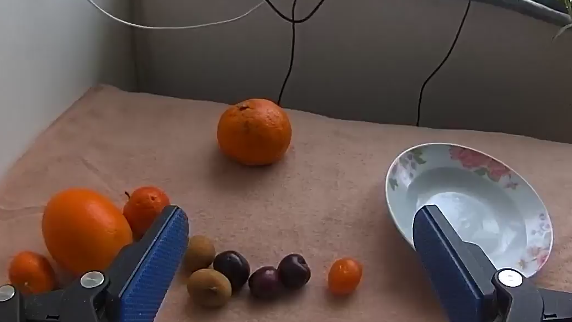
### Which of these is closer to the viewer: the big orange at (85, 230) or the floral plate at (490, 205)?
The big orange

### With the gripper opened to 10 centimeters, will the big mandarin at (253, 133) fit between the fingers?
Yes

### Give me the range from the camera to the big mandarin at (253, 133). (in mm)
310 millimeters

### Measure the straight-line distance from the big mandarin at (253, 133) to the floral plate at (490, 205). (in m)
0.255 meters

